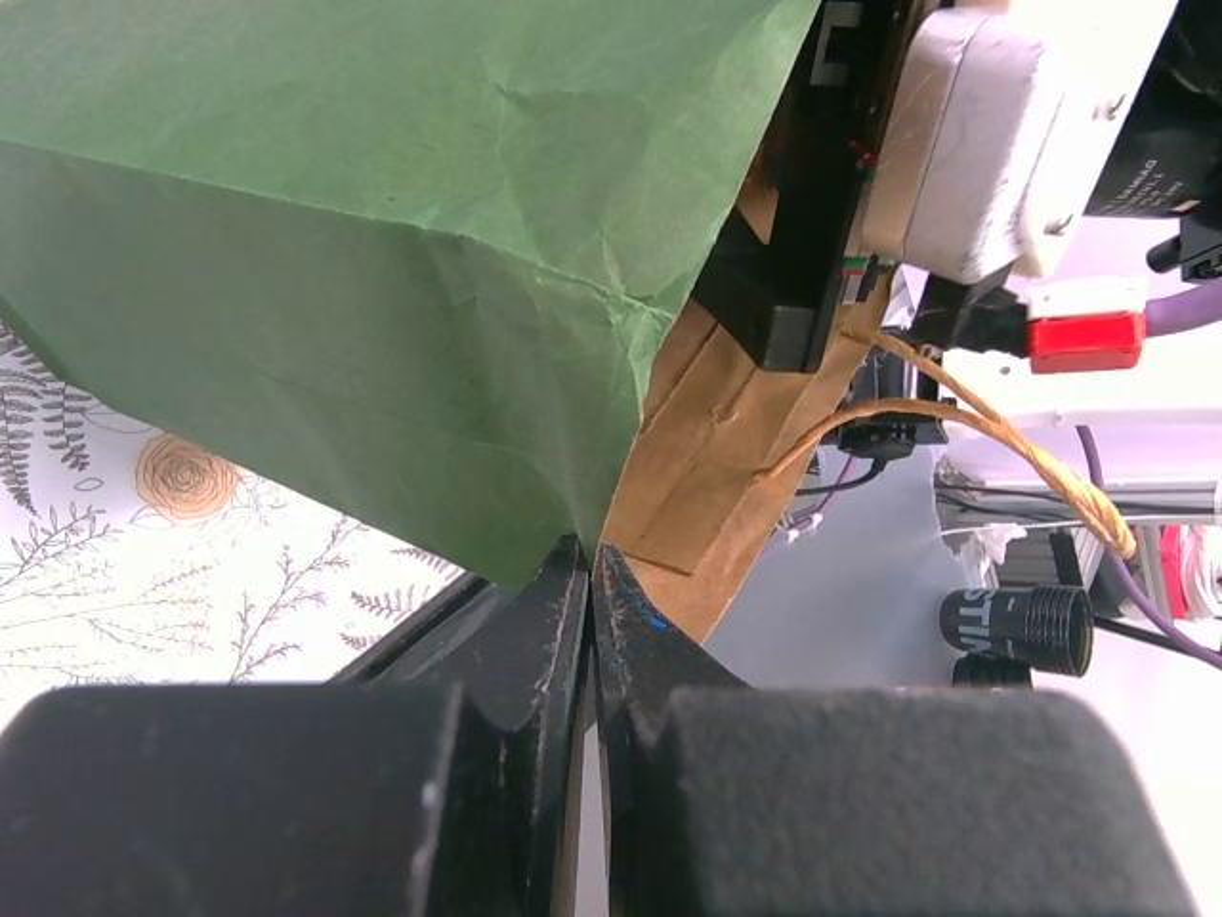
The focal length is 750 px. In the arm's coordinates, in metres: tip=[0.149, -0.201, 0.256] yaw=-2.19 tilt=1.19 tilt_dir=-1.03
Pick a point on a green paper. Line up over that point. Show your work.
Green paper: pixel (375, 247)
Going straight down, the gripper lands at: (499, 557)
Gap right in the picture ≈ -0.047 m
Gap up in the picture ≈ 0.051 m
Picture right, in the arm's axes = (cos(yaw), sin(yaw)) = (cos(-2.19), sin(-2.19)) = (-0.580, -0.814)
Picture up, in the arm's axes = (-sin(yaw), cos(yaw)) = (0.814, -0.580)
Move = gap right × picture right + gap up × picture up = -0.047 × (-0.580, -0.814) + 0.051 × (0.814, -0.580) = (0.069, 0.009) m
New position = tip + move = (0.149, -0.201) + (0.069, 0.009) = (0.218, -0.192) m
Length of the move = √(0.069² + 0.009²) = 0.070 m
Lined up already (within 0.02 m)? 0.070 ≥ 0.02, so no
